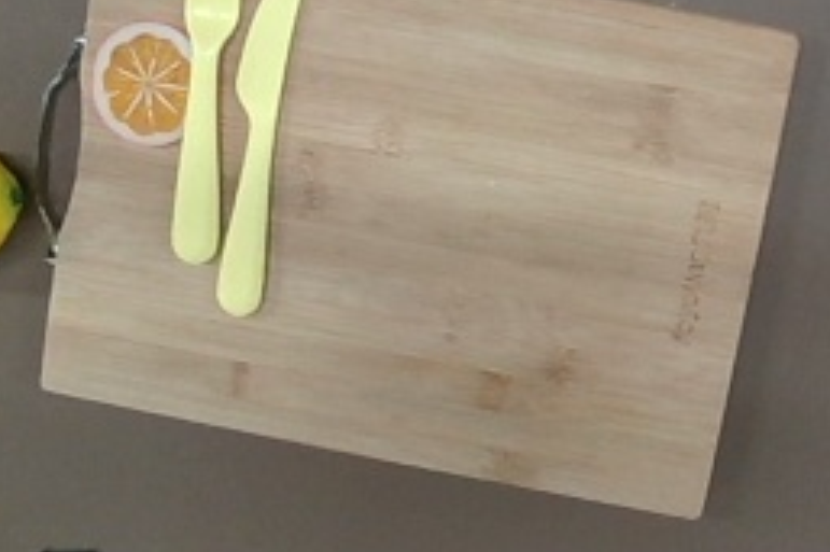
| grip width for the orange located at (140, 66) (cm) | 4.7 |
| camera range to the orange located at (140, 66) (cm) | 58.7 |
